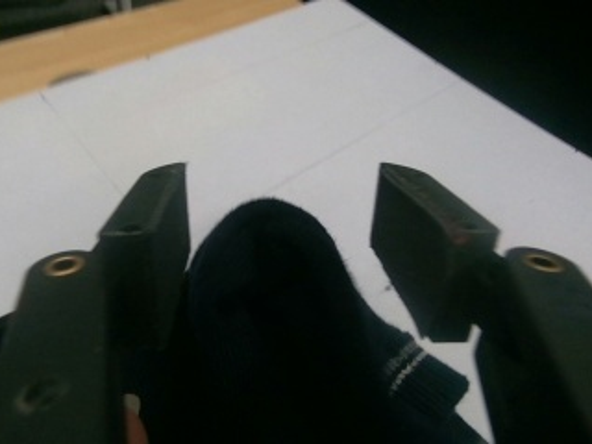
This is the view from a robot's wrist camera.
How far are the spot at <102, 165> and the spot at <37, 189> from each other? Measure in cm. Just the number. 3.6
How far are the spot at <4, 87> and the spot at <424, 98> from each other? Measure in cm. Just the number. 31.0
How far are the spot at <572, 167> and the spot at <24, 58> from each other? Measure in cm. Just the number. 41.4
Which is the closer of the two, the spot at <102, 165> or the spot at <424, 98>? spot at <102, 165>
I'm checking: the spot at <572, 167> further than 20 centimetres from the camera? yes
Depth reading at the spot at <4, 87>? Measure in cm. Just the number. 26.7
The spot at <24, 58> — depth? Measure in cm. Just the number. 29.1
